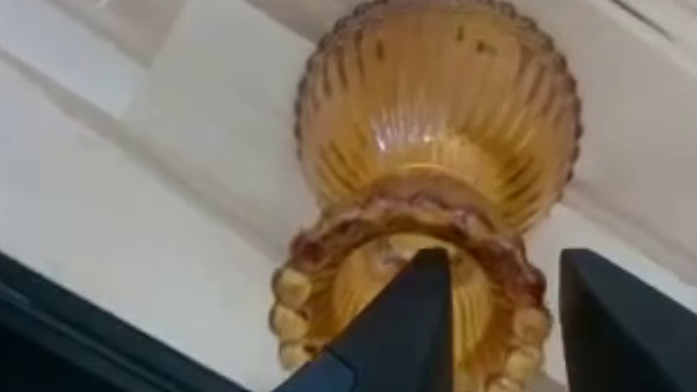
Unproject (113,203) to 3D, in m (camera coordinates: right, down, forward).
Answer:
(-0.060, 0.001, 0.210)

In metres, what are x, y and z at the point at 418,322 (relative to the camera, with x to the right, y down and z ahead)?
(0.008, 0.013, 0.081)

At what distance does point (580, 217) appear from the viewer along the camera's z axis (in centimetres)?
19.1

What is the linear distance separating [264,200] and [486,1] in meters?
0.077

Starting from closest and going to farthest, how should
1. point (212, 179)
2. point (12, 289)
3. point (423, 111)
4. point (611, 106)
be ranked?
point (423, 111), point (611, 106), point (212, 179), point (12, 289)

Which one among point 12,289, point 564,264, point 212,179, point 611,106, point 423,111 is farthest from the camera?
point 12,289

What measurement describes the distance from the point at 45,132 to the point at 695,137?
16.3 cm

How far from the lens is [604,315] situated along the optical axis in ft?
0.276

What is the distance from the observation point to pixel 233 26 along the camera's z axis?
0.186 m

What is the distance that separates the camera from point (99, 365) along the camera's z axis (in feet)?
0.757

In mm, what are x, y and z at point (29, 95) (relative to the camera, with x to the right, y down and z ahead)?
(-79, -26, 202)

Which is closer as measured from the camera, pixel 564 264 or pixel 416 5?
pixel 564 264

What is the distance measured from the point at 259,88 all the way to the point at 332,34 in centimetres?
2.5

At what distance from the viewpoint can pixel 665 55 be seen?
17.1 centimetres

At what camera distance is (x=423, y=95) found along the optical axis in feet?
0.500

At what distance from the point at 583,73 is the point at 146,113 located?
0.355 ft

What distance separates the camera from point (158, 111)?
0.198 metres

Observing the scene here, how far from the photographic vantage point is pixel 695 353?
71 millimetres

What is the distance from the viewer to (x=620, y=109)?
0.178 metres

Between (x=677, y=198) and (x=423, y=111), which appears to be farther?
(x=677, y=198)

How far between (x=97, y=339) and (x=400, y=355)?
0.568ft

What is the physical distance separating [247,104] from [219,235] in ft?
0.124
